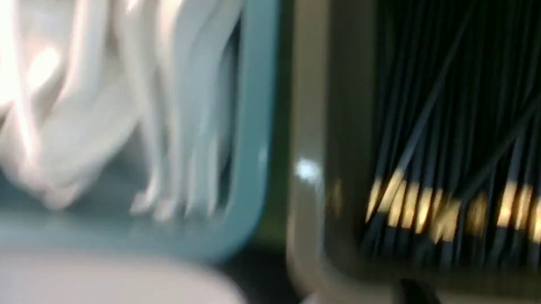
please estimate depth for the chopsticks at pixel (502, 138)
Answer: 28.3cm
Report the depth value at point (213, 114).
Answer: 25.8cm
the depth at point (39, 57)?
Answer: 25.4cm
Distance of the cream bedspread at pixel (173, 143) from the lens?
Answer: I can't find the cream bedspread in this picture.
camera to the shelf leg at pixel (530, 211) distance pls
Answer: No shelf leg in view, so I can't say.
